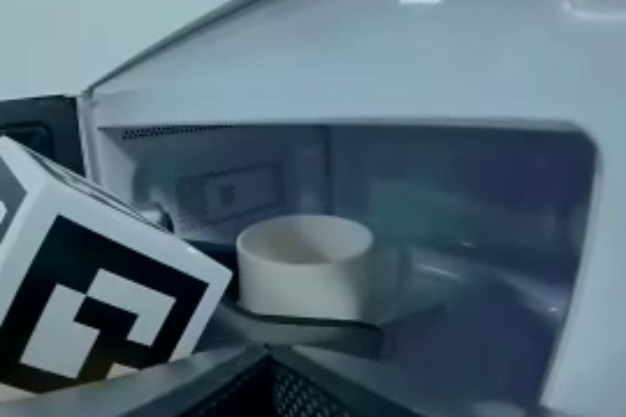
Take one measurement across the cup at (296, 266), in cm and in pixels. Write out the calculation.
True span ≈ 7.4 cm
Edge pixels: (239, 266), (372, 266)
Span in pixels = 372 - 239 = 133 px
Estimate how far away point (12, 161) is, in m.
0.104
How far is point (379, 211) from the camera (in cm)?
40.0
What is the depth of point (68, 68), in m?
1.503
